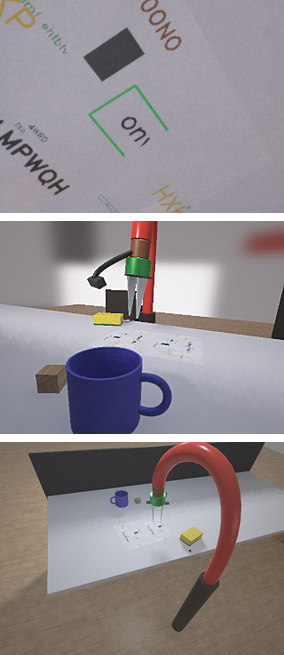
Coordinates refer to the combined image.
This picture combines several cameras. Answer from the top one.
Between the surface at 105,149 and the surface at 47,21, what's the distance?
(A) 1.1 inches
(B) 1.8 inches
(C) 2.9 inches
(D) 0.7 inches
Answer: C
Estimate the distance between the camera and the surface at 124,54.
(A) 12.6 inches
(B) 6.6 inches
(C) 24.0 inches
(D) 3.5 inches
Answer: B
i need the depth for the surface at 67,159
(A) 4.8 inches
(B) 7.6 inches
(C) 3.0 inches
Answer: B
